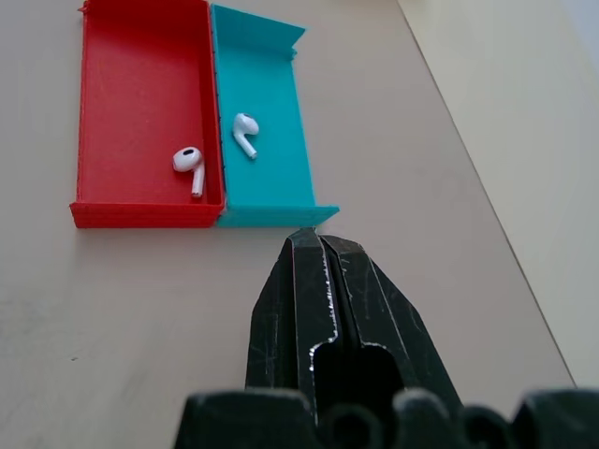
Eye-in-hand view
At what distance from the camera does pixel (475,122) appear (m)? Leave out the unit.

0.383

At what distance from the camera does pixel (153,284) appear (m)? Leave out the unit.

0.200

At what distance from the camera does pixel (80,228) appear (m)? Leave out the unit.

0.195

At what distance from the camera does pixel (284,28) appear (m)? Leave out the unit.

0.268

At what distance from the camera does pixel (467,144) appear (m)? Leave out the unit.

0.364

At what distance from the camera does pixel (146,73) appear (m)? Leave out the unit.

0.239

